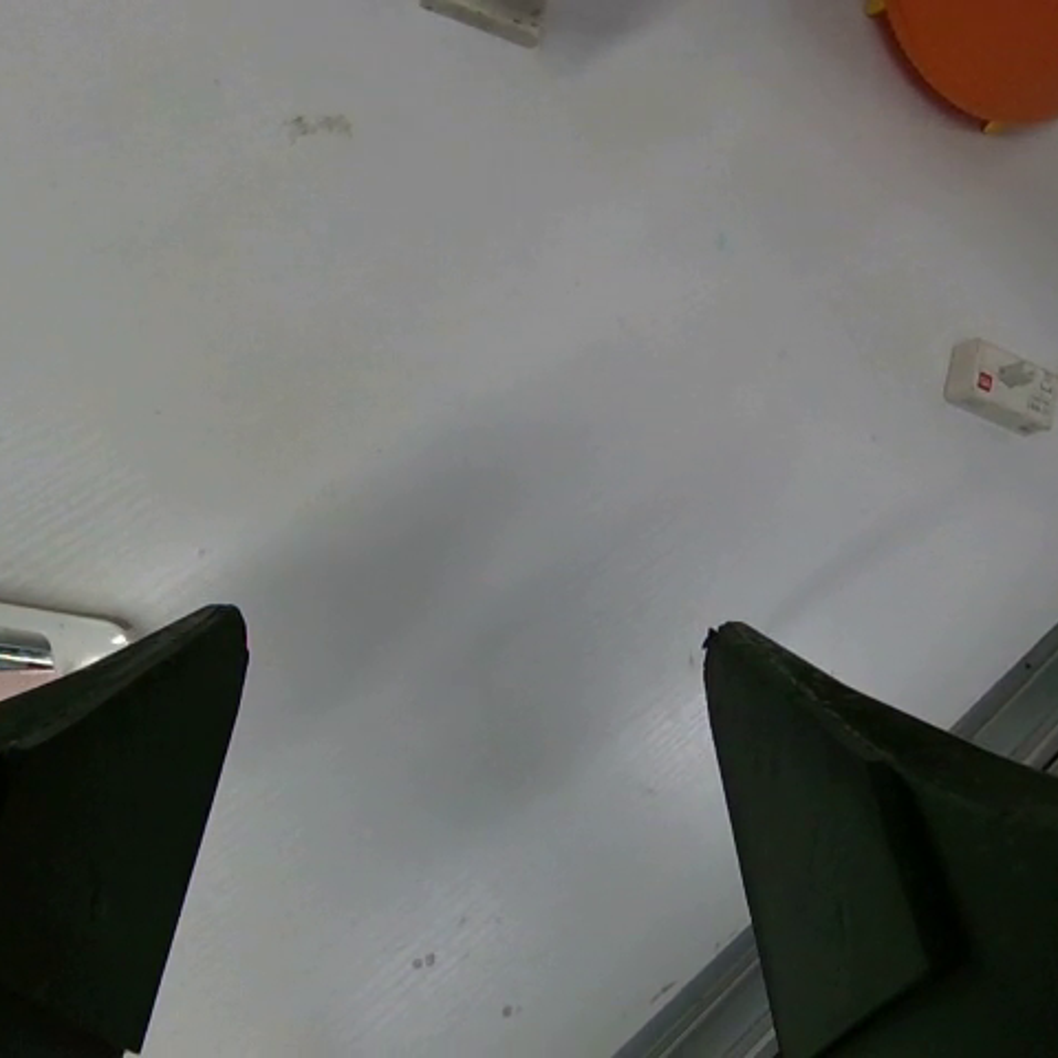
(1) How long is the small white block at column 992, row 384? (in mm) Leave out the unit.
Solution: 57
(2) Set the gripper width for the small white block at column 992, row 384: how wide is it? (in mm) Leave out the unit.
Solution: 33
